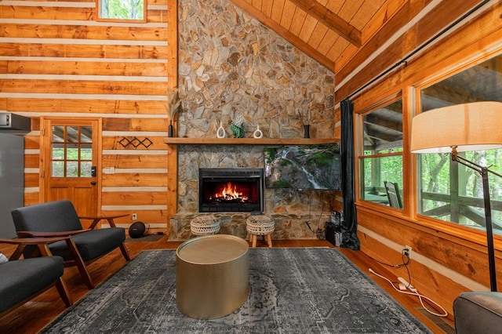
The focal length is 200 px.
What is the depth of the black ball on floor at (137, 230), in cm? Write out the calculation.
Edge pixels: (128, 229), (145, 229)
Real size ≈ 29.1 cm
Size in pixels = 145 − 128 = 17 px
Depth = focal length × real size ÷ size in pixels = 200 × 29.1 ÷ 17 = 342.4 cm
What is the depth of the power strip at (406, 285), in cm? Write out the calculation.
Edge pixels: (397, 278), (417, 292)
Real size ≈ 23.5 cm
Size in pixels = √((417 − 397)² + (292 − 278)²) = 24 px
Depth = focal length × real size ÷ size in pixels = 200 × 23.5 ÷ 24 = 195.8 cm
